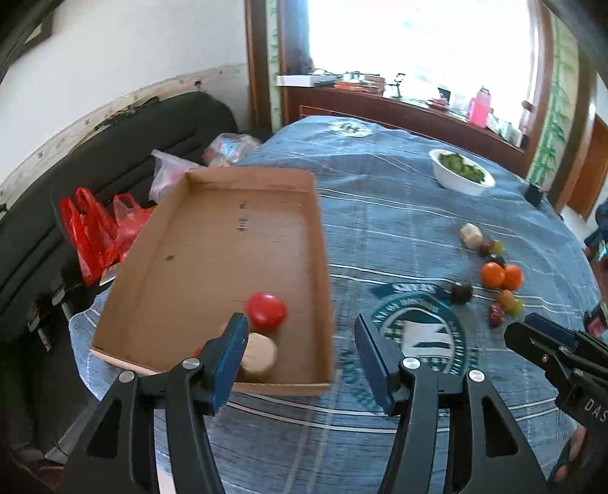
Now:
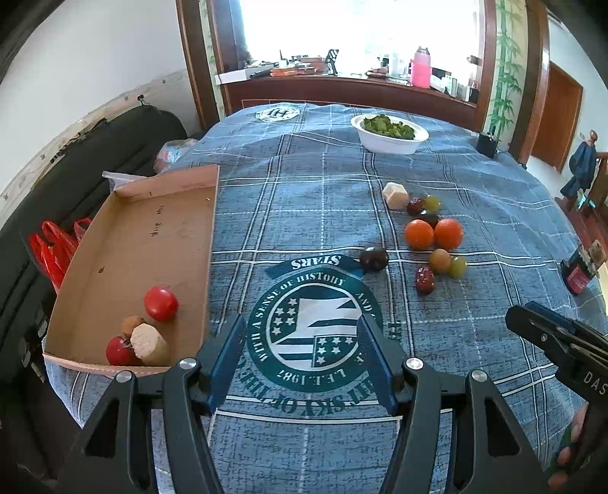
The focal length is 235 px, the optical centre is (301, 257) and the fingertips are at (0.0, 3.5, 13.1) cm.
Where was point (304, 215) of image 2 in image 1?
[398, 241]
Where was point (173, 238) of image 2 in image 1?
[263, 239]
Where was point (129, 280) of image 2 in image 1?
[212, 276]
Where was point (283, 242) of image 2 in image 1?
[383, 264]
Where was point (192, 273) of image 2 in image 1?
[292, 281]
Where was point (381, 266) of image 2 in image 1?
[466, 299]
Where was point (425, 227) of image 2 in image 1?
[498, 270]
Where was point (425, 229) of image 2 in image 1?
[498, 271]
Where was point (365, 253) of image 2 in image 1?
[456, 286]
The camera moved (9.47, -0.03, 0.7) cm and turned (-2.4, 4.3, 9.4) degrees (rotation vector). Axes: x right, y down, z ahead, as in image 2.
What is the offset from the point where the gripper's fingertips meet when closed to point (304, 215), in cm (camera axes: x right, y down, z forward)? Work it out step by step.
Same point in image 1: (398, 241)
Lens distortion: too large to triangulate
Estimated depth ≈ 28.6 cm
Right of the camera = (x - centre x) * depth / focal length = (304 - 301) * 28.6 / 235 = 0.4 cm
Down from the camera = (y - centre y) * depth / focal length = (215 - 257) * 28.6 / 235 = -5.1 cm
From the fingertips = (right, down, depth) - fingertips = (0.4, -5.1, 28.6) - (0.0, 3.5, 13.1) = (0.4, -8.6, 15.5) cm
If I closed now, would that point be between the fingertips? no
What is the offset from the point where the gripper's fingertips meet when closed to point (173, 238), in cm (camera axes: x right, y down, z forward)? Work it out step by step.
Same point in image 1: (263, 239)
Lens distortion: too large to triangulate
Estimated depth ≈ 26.3 cm
Right of the camera ≈ -16.1 cm
Down from the camera ≈ -2.3 cm
From the fingertips = (right, down, depth) - fingertips = (-16.1, -2.3, 26.3) - (0.0, 3.5, 13.1) = (-16.1, -5.8, 13.2) cm
If I closed now, would that point be between the fingertips? no
